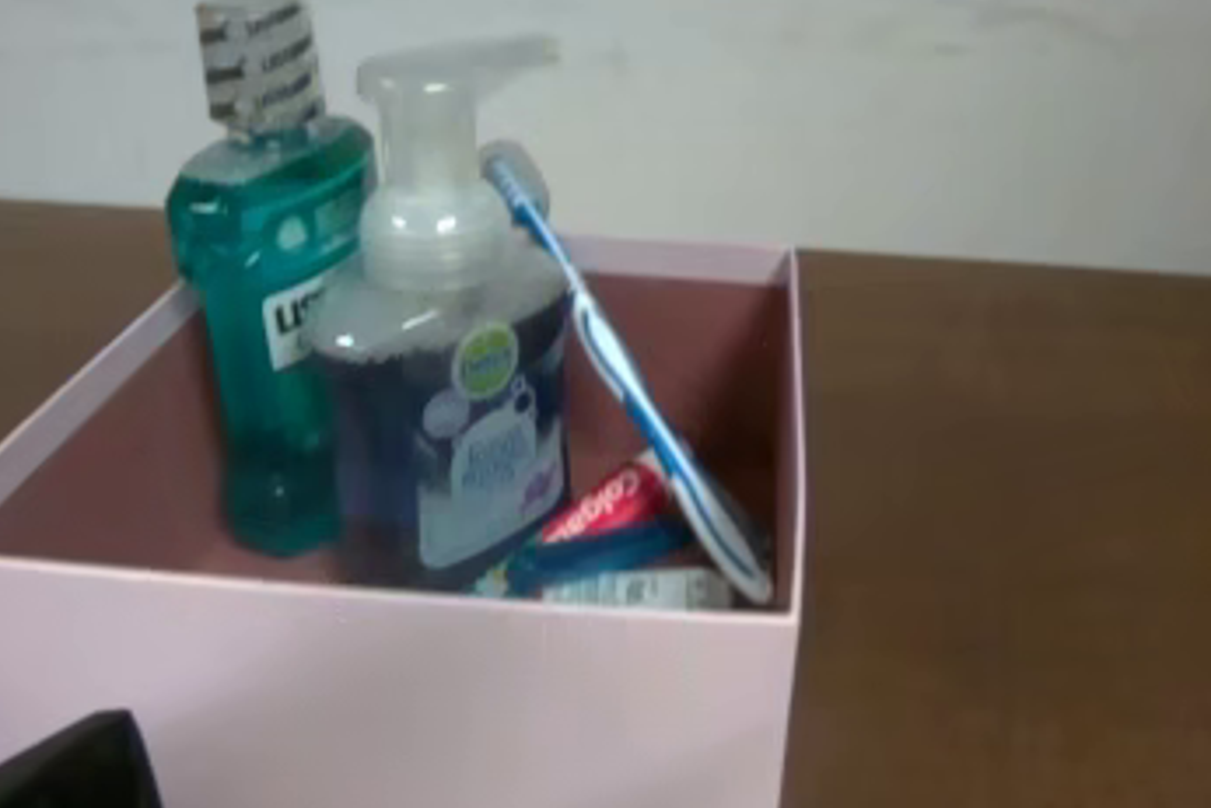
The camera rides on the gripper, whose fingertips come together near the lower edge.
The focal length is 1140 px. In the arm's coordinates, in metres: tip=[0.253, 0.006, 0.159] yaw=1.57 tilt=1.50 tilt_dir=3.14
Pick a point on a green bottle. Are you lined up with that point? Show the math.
Green bottle: pixel (274, 295)
Going straight down, the gripper lands: below the picture
Offset right in the picture ≈ -0.123 m
Offset up in the picture ≈ 0.234 m
Picture right, in the arm's axes = (cos(yaw), sin(yaw)) = (cos(1.57), sin(1.57)) = (0.001, 1.000)
Picture up, in the arm's axes = (-sin(yaw), cos(yaw)) = (-1.000, 0.001)
Move = offset right × picture right + offset up × picture up = -0.123 × (0.001, 1.000) + 0.234 × (-1.000, 0.001) = (-0.234, -0.123) m
Target = tip + move = (0.253, 0.006) + (-0.234, -0.123) = (0.019, -0.117) m
Distance to move = √((-0.234)² + (-0.123)²) = 0.264 m
Lined up (within 0.02 m)? 0.264 ≥ 0.02, so no
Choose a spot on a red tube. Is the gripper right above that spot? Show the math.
Red tube: pixel (614, 519)
Going straight down, the gripper lands: below the picture
Offset right in the picture ≈ -0.023 m
Offset up in the picture ≈ 0.232 m
Picture right, in the arm's axes = (cos(yaw), sin(yaw)) = (cos(1.57), sin(1.57)) = (0.001, 1.000)
Picture up, in the arm's axes = (-sin(yaw), cos(yaw)) = (-1.000, 0.001)
Move = offset right × picture right + offset up × picture up = -0.023 × (0.001, 1.000) + 0.232 × (-1.000, 0.001) = (-0.232, -0.023) m
Target = tip + move = (0.253, 0.006) + (-0.232, -0.023) = (0.021, -0.017) m
Distance to move = √((-0.232)² + (-0.023)²) = 0.233 m
Lined up (within 0.02 m)? 0.233 ≥ 0.02, so no
